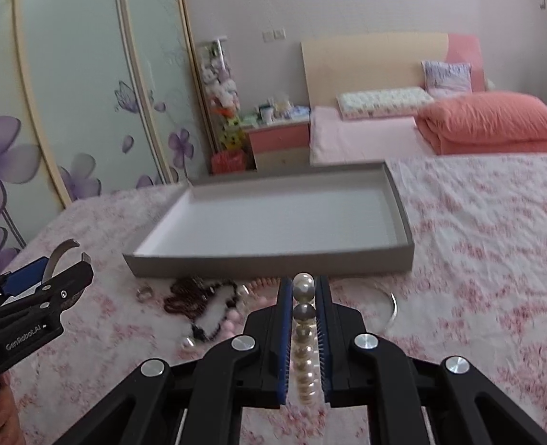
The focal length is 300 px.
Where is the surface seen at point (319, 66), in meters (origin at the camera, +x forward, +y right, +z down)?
(1.975, 0.325, -1.165)

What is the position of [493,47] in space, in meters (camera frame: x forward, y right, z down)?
(1.633, 1.812, -1.477)

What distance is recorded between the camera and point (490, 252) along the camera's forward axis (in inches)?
9.65

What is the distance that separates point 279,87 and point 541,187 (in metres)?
2.152

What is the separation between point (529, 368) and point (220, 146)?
235.1 cm

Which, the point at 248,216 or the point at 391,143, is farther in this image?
the point at 391,143

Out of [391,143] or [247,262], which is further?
[391,143]

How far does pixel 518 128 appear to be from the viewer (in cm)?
88.3

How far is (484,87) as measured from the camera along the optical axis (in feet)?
5.777

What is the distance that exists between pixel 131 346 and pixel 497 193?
0.488m

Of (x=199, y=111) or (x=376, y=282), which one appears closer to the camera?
(x=376, y=282)

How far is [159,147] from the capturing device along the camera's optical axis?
164.3 cm

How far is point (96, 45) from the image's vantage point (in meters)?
1.087

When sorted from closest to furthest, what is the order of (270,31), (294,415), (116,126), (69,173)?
(294,415) → (69,173) → (116,126) → (270,31)

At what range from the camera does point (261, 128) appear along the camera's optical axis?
2.022m

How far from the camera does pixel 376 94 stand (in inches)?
73.88

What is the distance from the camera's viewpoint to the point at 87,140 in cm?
111.4

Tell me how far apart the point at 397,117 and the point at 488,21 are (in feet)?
4.640

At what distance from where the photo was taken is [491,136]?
935 mm

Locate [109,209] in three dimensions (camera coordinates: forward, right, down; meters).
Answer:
(0.554, -0.345, -0.023)

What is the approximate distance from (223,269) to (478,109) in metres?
1.261

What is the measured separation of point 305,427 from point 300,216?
0.263m

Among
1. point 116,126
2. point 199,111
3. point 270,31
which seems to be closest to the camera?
point 116,126
